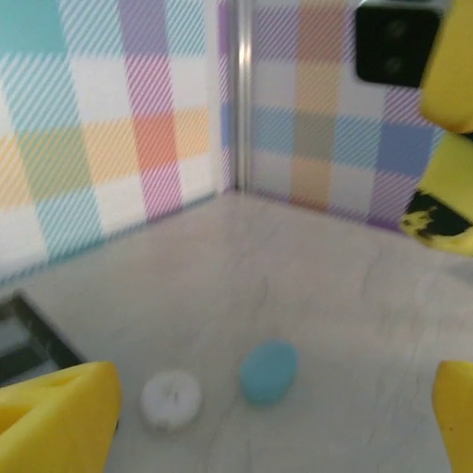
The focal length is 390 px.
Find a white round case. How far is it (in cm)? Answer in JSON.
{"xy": [170, 399], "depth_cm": 29.6}
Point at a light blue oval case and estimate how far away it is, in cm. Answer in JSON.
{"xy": [267, 371], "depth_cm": 32.4}
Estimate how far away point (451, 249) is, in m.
0.15
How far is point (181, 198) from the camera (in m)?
0.74
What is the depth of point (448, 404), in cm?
8.5
